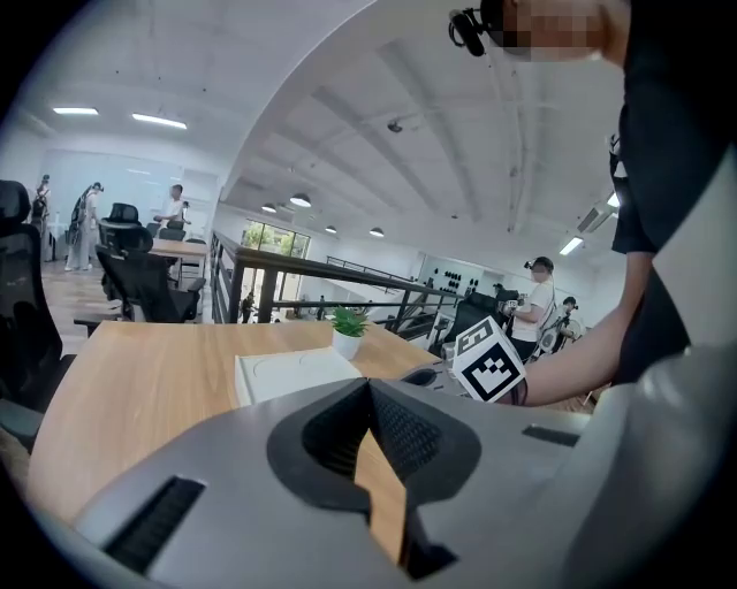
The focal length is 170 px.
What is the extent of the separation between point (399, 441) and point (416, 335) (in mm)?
3212

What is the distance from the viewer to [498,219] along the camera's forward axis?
4.33 metres

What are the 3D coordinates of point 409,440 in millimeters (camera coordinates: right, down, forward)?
(19, 70, 68)

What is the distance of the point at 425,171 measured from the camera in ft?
11.64

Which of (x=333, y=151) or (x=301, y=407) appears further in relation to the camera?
(x=333, y=151)

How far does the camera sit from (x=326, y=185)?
16.050ft

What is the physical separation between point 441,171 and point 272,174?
4.87 m

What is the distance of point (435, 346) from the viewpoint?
1.90 m

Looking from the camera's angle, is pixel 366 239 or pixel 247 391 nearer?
pixel 247 391

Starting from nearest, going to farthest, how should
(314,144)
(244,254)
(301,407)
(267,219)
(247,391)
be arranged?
(301,407), (247,391), (244,254), (314,144), (267,219)

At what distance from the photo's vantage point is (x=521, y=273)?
441.6 centimetres

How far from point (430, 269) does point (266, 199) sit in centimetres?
650.8

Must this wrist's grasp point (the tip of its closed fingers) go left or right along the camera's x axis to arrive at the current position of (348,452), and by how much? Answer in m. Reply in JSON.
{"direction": "left", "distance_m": 0.020}

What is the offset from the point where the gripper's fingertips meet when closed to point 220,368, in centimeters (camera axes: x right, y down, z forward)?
(-37.5, 13.0, 22.2)

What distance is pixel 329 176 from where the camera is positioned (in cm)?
445.6

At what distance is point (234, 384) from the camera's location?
0.31m

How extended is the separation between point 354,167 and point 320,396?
5.18 meters

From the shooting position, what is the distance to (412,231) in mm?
5870

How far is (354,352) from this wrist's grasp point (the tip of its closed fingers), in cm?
49.8

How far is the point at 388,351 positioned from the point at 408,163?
4.33 meters

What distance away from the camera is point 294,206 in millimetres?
5877

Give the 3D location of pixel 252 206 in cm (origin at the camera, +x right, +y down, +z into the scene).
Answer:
(-422.4, -319.6, 520.3)

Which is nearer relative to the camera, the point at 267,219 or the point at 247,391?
the point at 247,391

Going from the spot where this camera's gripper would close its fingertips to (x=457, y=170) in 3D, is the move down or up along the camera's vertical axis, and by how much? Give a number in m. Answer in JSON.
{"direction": "up", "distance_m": 2.744}

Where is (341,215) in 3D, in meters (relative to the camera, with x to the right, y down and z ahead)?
(-1.086, -3.042, 6.299)

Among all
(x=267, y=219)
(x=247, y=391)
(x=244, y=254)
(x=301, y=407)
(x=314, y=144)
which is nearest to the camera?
(x=301, y=407)

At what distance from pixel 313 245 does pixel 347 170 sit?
10.060 ft
